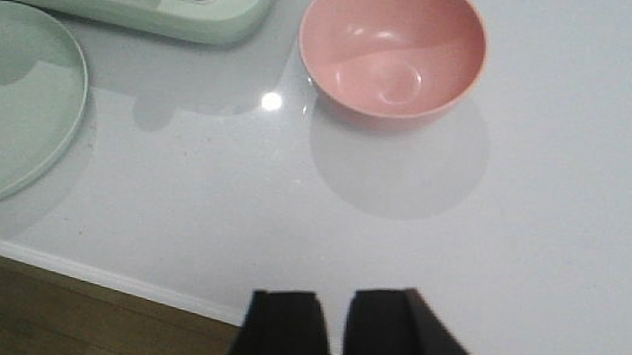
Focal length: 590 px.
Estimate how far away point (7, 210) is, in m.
0.420
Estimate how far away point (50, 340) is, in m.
1.129
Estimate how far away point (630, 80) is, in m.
0.475
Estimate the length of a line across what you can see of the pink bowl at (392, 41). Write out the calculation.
Physical size ≈ 13.1 cm
Opposite edges: (300, 35), (485, 54)
Size in the image = √((485 − 300)² + (54 − 35)²) = 186 px
